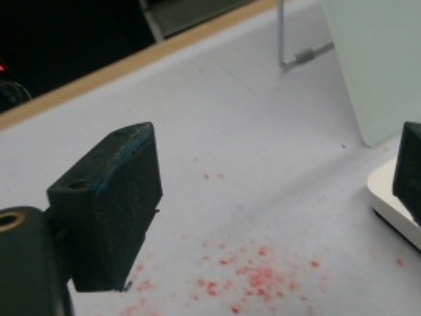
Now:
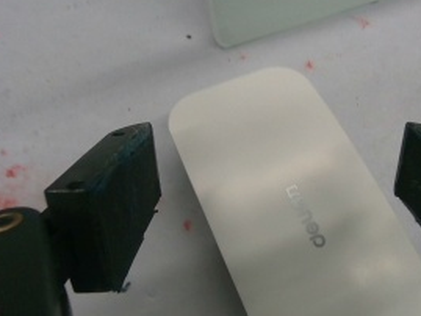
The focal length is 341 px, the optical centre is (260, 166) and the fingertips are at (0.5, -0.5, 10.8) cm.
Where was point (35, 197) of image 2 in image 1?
[284, 265]
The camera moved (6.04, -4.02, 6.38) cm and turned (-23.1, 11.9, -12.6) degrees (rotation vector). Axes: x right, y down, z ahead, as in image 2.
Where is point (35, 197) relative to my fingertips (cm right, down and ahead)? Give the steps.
In image 1: (284, 265)
Lens distortion: small
Without the rotation = (284, 265) rotated by (23.1, -11.9, 12.6) degrees = (206, 120)
Disparity in x = 206 - 35 = 171 px
Pixels from centre = 206 - 260 = -54 px
Depth = (focal length * move right - pixels from centre * move ahead) / disparity = (341 * 6.04 - (-54) * 6.38) / 171 = (2059.64 - (-344.52)) / 171 = 2404.16 / 171 = 14.1 cm
Right of the camera = (x - centre x) * depth / focal length = (35 - 260) * 14.1 / 341 = -9.3 cm
Down from the camera = (y - centre y) * depth / focal length = (197 - 166) * 14.1 / 341 = 1.3 cm
From the fingertips = (right, down, depth) - fingertips = (-9.3, 1.3, 14.1) - (0.5, -0.5, 10.8) = (-9.8, 1.8, 3.3) cm
Would the fingertips close on that exact spot? no
